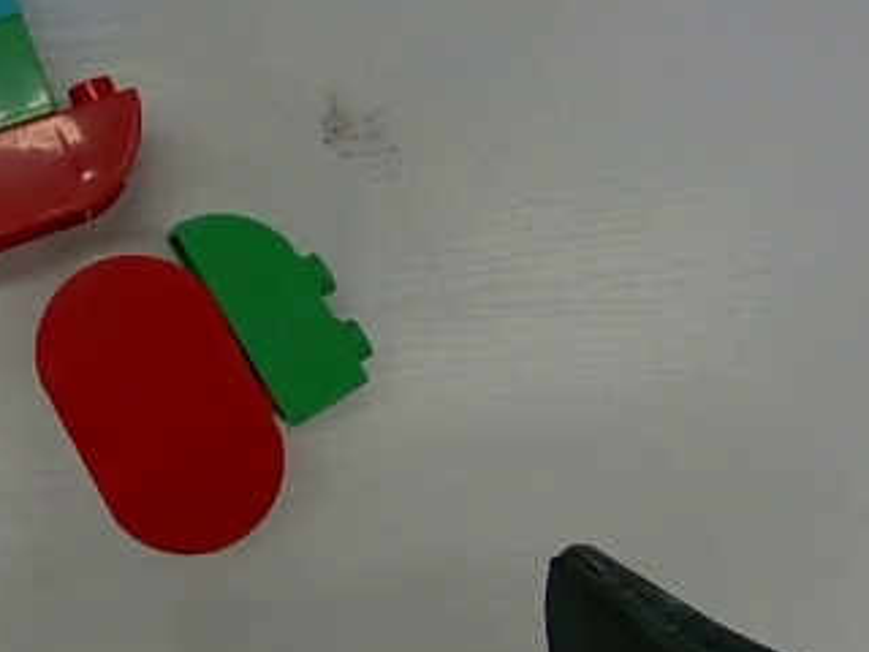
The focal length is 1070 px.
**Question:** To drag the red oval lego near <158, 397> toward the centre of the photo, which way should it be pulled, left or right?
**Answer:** Right

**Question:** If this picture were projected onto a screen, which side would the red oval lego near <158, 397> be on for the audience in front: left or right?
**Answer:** Left

